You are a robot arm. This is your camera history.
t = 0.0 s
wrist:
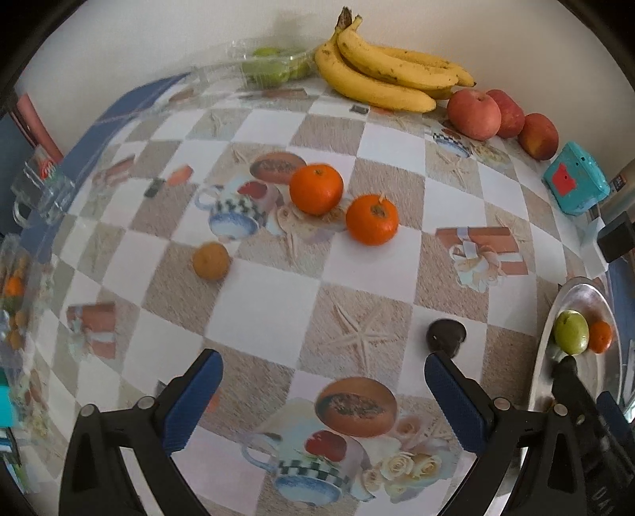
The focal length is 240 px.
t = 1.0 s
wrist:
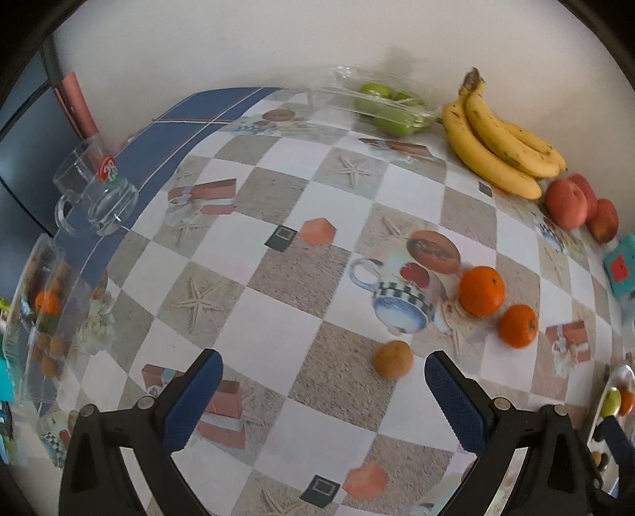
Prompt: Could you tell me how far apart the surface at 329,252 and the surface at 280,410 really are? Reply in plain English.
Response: Between the surface at 329,252 and the surface at 280,410, the distance is 128 millimetres.

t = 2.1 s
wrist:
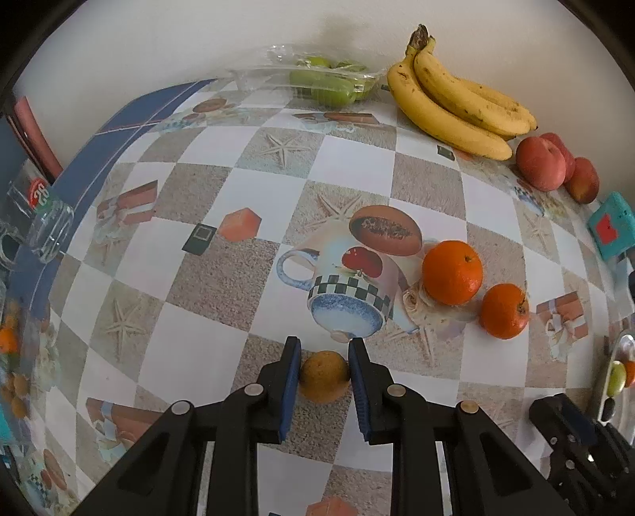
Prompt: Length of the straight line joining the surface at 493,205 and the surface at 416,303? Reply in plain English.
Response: The segment joining the surface at 493,205 and the surface at 416,303 has a length of 135 millimetres.

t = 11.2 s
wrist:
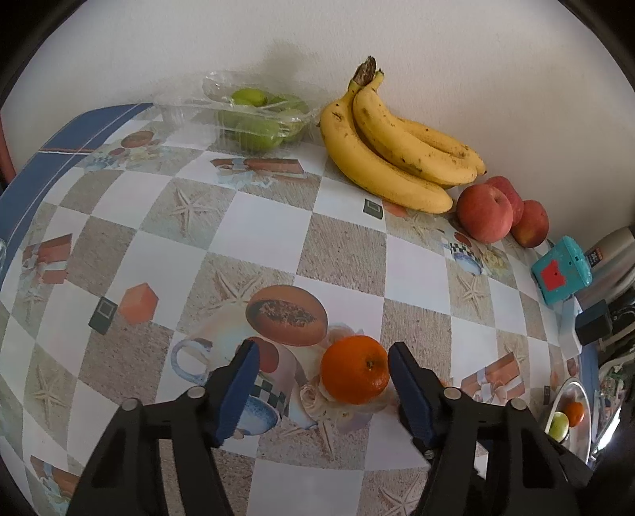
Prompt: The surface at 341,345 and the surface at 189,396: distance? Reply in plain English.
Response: A straight line from the surface at 341,345 to the surface at 189,396 would be 83 millimetres long.

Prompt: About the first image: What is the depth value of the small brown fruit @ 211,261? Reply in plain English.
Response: The z-distance from the camera to the small brown fruit @ 211,261 is 149 millimetres.

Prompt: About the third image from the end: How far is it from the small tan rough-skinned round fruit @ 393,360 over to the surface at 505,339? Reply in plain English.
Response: The distance from the small tan rough-skinned round fruit @ 393,360 to the surface at 505,339 is 106 millimetres.

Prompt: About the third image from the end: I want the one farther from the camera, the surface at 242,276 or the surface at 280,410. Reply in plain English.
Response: Between the surface at 280,410 and the surface at 242,276, the one that lies farther from the camera is the surface at 242,276.

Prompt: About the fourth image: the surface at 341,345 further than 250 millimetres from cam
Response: No

